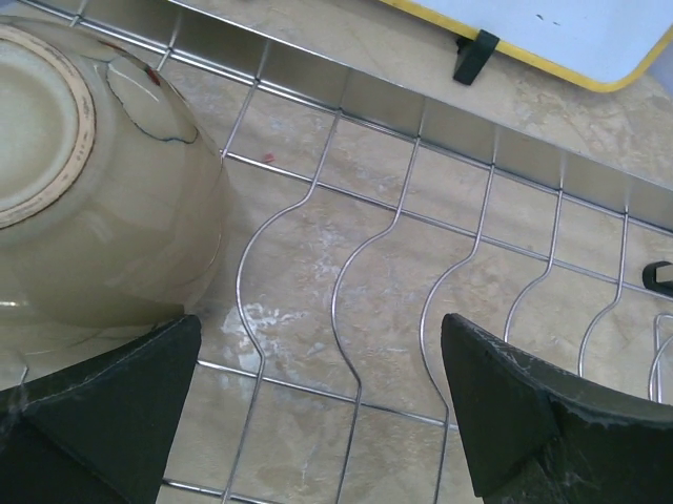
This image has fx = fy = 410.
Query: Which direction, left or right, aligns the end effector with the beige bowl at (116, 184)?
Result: Left
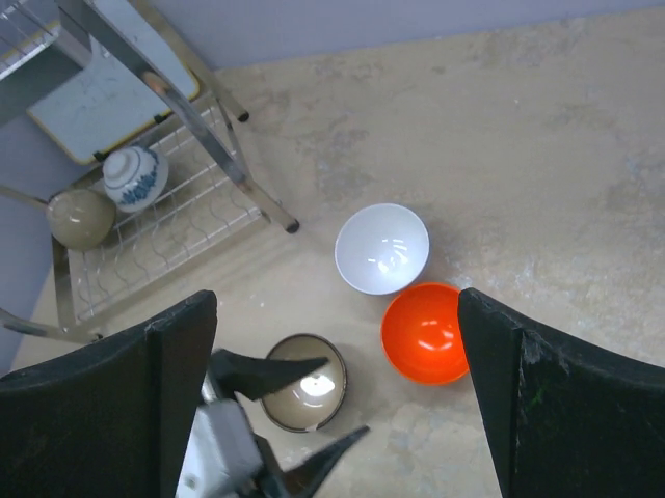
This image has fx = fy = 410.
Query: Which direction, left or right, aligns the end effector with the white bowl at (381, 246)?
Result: Right
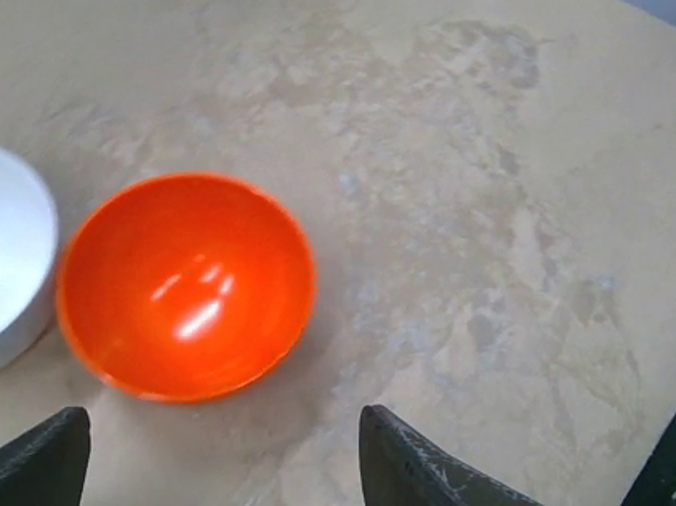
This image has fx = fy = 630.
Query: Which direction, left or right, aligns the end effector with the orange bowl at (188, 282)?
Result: Left
